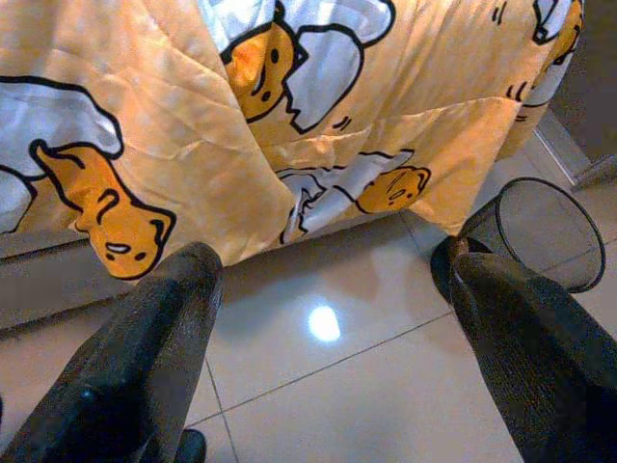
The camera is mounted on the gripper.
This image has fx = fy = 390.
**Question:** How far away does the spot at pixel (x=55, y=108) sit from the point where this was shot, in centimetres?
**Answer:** 28.7 centimetres

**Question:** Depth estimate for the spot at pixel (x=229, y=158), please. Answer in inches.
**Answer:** 13.2 inches

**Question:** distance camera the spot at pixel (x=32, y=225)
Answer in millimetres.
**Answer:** 367 millimetres

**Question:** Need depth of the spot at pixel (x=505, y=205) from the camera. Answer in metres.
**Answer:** 0.816 metres

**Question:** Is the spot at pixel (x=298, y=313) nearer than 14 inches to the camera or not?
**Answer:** No

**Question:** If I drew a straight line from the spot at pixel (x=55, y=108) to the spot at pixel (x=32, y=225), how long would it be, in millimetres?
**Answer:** 138 millimetres

